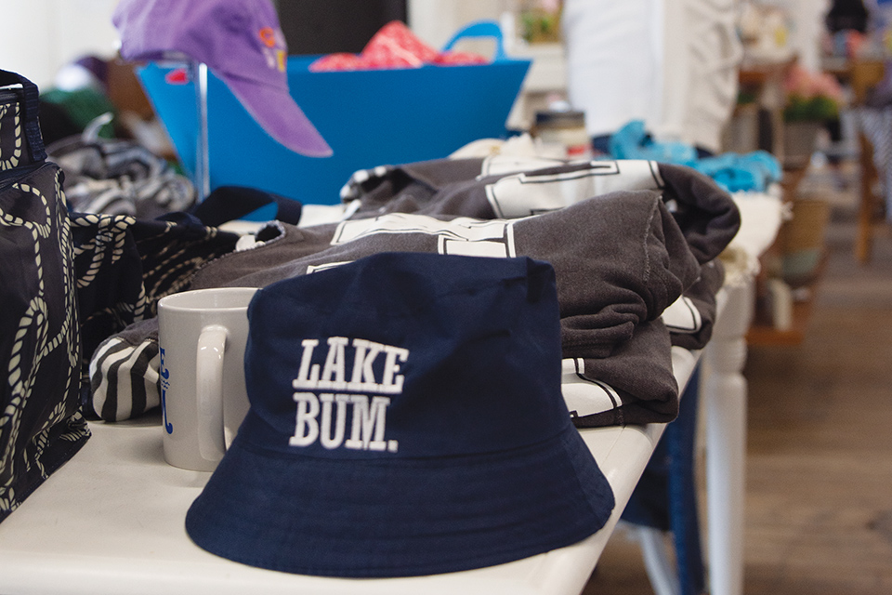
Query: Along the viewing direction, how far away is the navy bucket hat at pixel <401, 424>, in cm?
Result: The depth is 74.3 centimetres.
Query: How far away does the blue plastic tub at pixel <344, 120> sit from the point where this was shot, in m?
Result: Around 1.698 metres.
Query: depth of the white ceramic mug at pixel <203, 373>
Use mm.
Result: It's about 844 millimetres away.
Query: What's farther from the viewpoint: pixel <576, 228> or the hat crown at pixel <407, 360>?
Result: Pixel <576, 228> is further away.
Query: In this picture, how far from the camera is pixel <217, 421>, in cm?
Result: 85.6 centimetres or so.
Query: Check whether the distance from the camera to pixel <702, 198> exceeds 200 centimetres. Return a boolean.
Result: False
